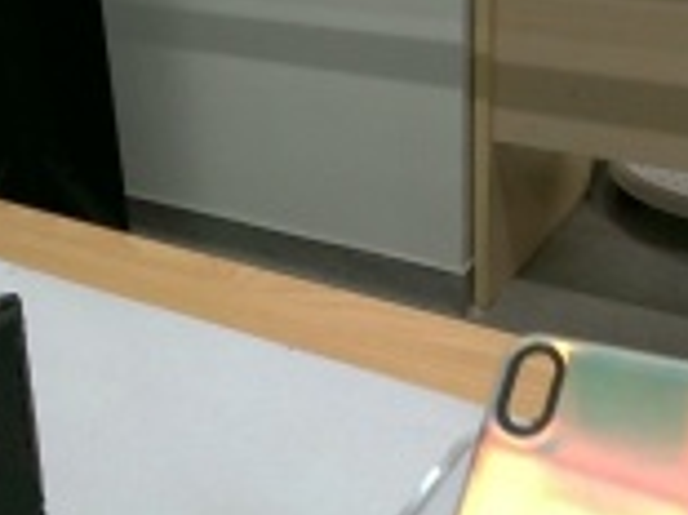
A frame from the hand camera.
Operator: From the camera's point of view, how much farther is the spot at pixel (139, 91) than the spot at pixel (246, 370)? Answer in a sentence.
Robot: Relative to the camera, the spot at pixel (139, 91) is deeper than the spot at pixel (246, 370) by 1.40 meters.
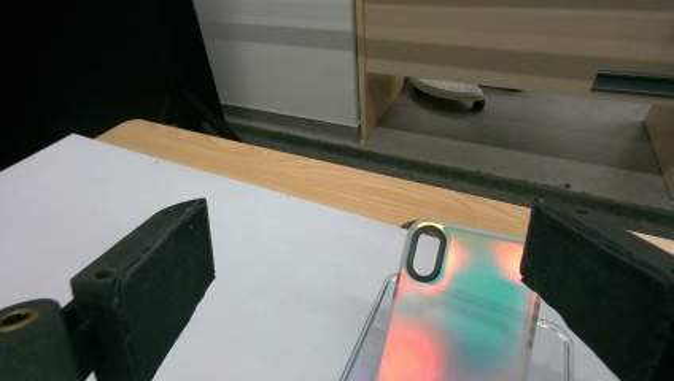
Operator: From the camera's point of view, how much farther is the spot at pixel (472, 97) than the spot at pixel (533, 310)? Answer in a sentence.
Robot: Relative to the camera, the spot at pixel (472, 97) is deeper than the spot at pixel (533, 310) by 1.46 meters.
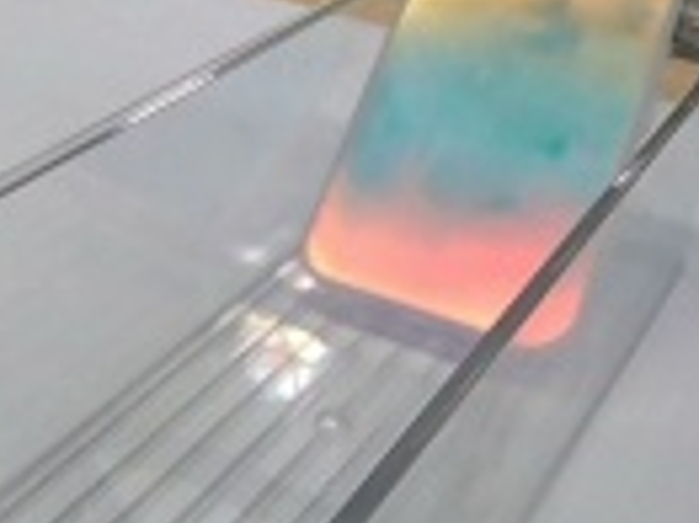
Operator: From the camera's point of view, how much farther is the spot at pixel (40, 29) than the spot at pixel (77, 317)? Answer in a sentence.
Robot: Relative to the camera, the spot at pixel (40, 29) is deeper than the spot at pixel (77, 317) by 0.21 meters.
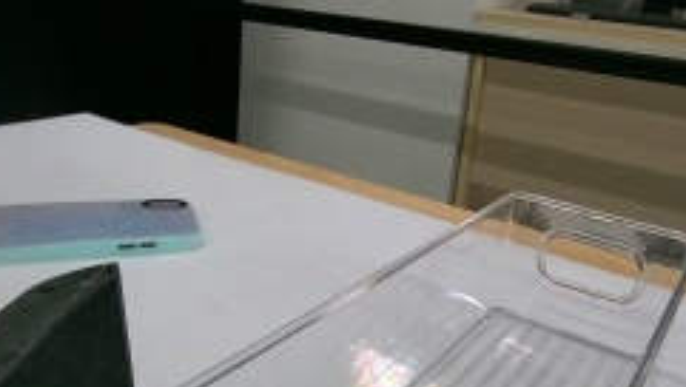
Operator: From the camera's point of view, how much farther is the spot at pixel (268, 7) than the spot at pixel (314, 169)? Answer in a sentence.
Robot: Relative to the camera, the spot at pixel (268, 7) is deeper than the spot at pixel (314, 169) by 0.79 meters.
